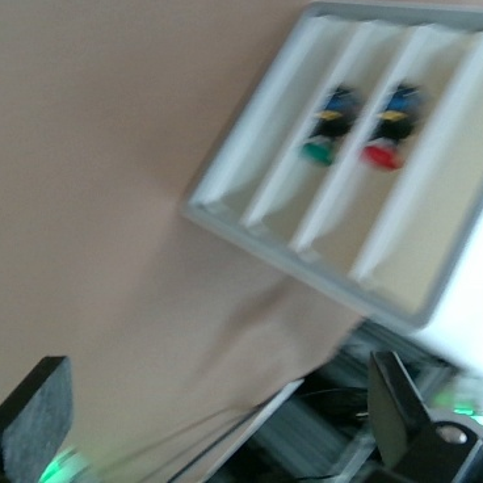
Operator: After going 50cm forward, am I still short of the like green-capped button at [320, 151]?
Robot: no
Operator: Gripper needs to go left or right to reach the like green-capped button at [320, 151]?
Robot: right
Operator: Do the fingers need to come up or go down in the wrist cam's view to aim at the like green-capped button at [320, 151]?
Robot: up
